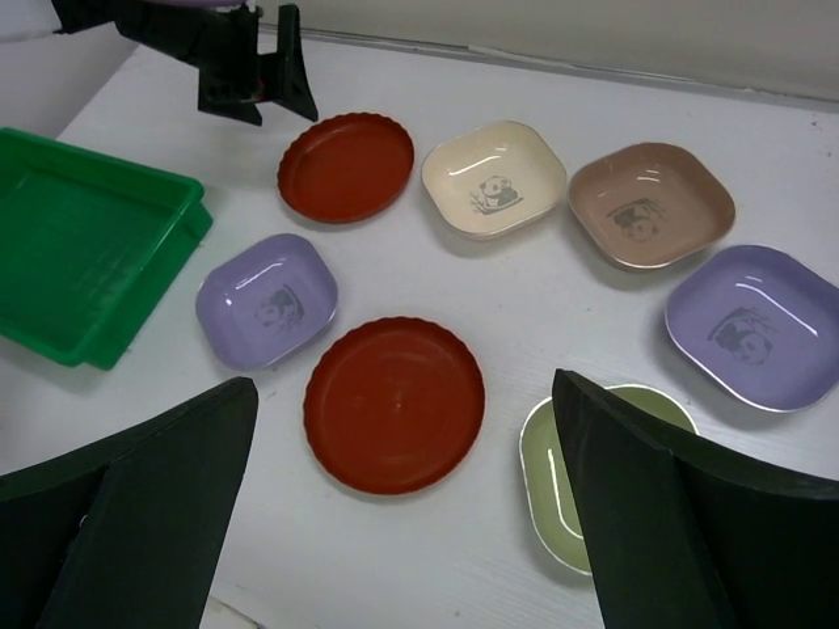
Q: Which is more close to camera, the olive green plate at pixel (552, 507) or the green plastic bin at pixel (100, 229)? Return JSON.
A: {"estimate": "olive green plate"}
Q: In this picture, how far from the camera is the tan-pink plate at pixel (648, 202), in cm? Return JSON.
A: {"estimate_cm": 55.5}
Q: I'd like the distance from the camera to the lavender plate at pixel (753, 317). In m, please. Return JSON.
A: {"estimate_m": 0.480}
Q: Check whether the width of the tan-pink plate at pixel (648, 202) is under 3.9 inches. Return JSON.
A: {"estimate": false}
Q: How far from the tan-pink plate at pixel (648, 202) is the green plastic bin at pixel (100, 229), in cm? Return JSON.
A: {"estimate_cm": 66.9}
